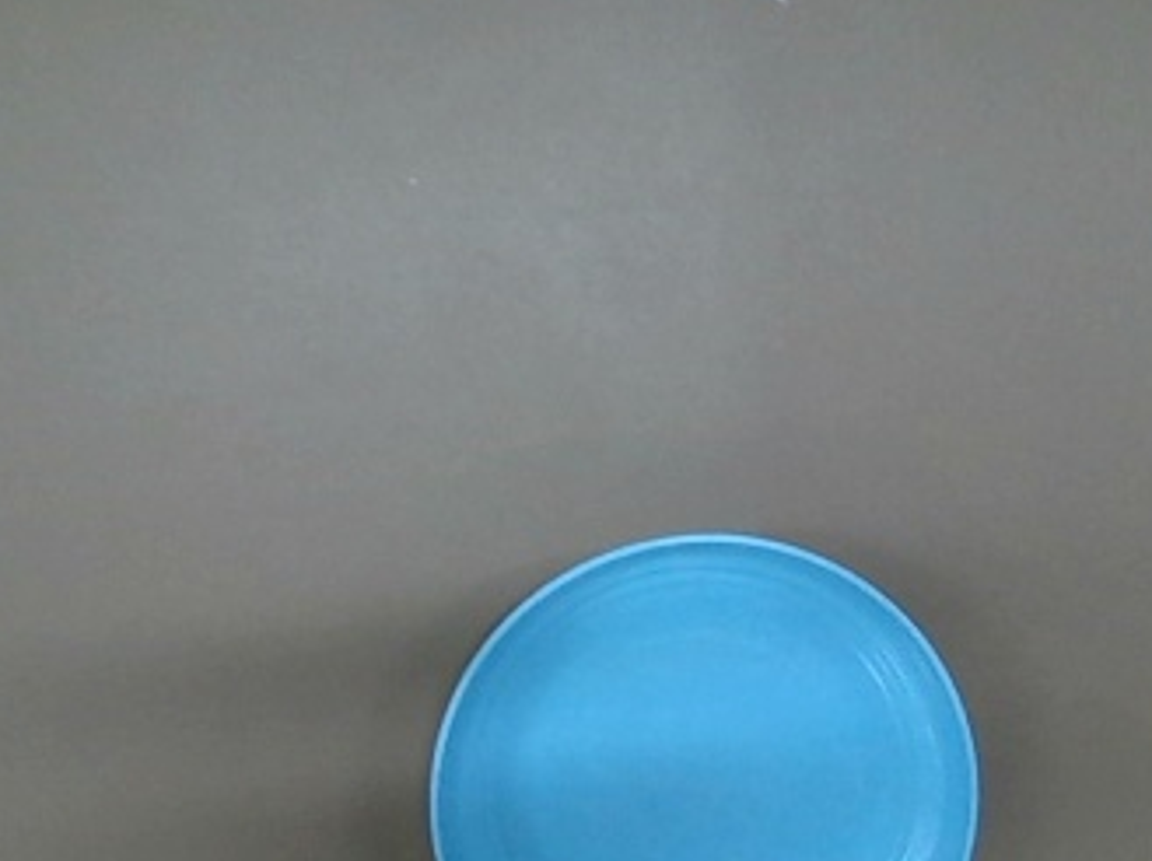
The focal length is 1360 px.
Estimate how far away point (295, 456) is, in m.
0.497
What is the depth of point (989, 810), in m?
0.514
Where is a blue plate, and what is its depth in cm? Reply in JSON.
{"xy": [702, 764], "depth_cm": 50.4}
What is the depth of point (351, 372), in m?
0.494
